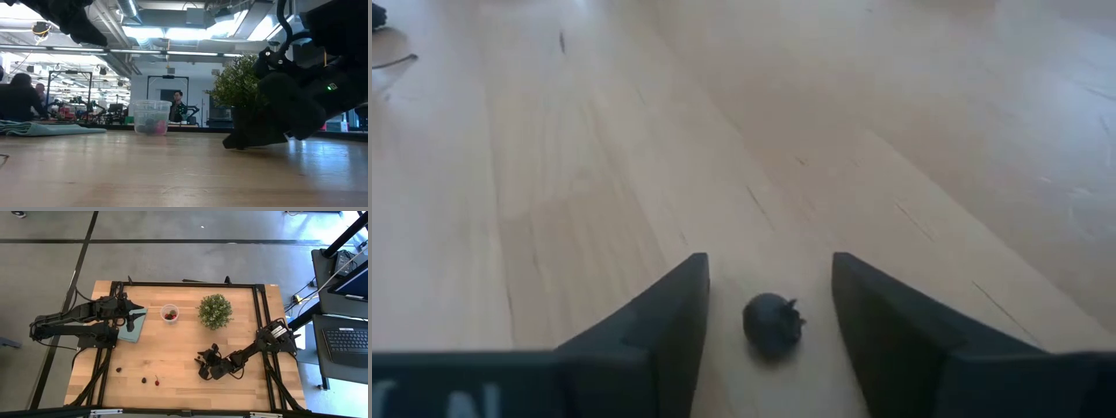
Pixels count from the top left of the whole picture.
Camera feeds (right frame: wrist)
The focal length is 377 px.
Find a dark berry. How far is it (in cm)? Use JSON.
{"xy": [772, 323], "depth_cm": 9.6}
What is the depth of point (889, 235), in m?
0.116
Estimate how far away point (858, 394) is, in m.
0.089
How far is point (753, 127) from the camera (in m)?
0.153
